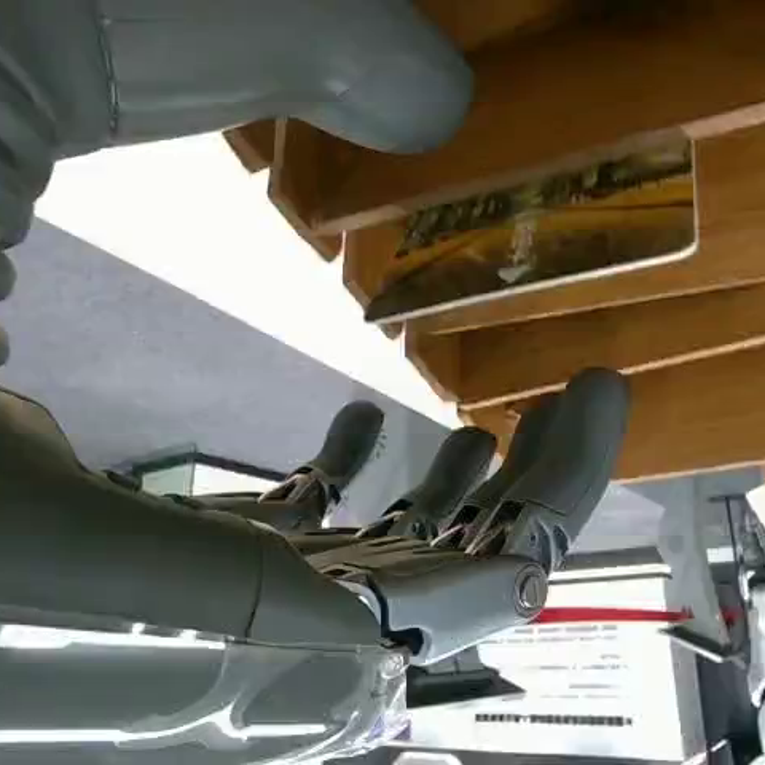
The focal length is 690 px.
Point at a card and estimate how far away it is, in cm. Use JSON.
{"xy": [596, 222], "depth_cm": 11.0}
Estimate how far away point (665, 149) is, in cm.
11.8
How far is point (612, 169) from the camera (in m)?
0.120
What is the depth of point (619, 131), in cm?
12.1
